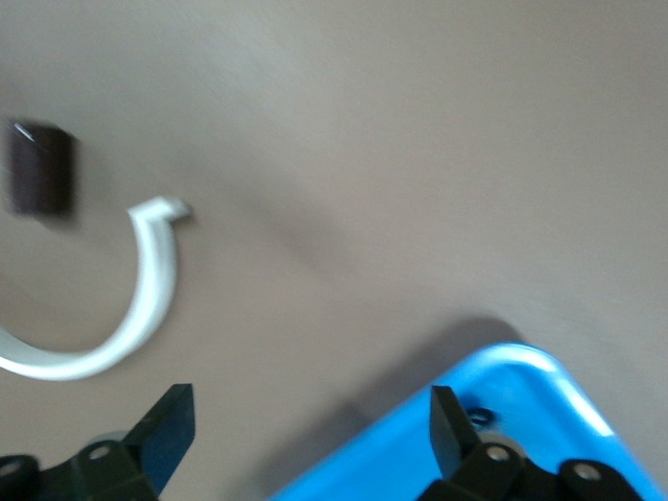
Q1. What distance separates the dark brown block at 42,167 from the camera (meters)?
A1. It's roughly 0.262 m from the lens.

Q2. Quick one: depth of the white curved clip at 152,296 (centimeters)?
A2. 26.6 cm, roughly.

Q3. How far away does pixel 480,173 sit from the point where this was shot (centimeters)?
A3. Roughly 26.4 cm.

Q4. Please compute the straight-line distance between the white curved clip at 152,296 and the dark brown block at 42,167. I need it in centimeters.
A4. Roughly 11.1 cm in a straight line.

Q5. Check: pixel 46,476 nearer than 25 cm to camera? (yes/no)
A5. Yes.

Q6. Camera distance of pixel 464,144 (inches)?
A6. The camera is 10.3 in from pixel 464,144.

